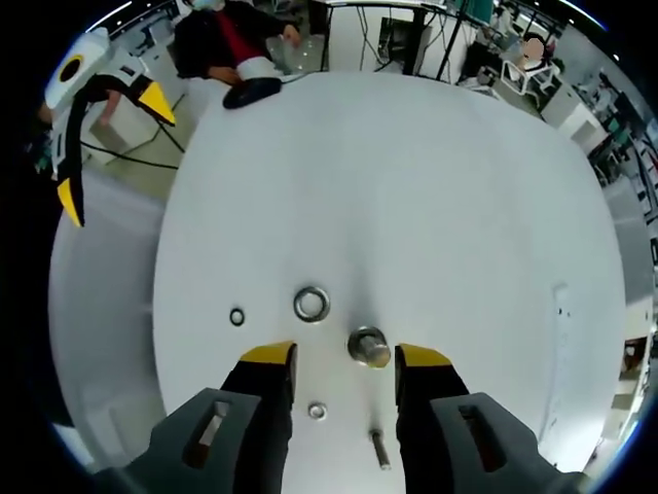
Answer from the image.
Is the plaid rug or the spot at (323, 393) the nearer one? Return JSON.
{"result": null}
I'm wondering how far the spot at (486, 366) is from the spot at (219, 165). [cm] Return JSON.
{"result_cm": 42.8}
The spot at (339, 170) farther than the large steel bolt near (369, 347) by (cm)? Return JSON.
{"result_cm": 10.6}
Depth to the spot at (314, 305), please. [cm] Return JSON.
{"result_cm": 20.6}
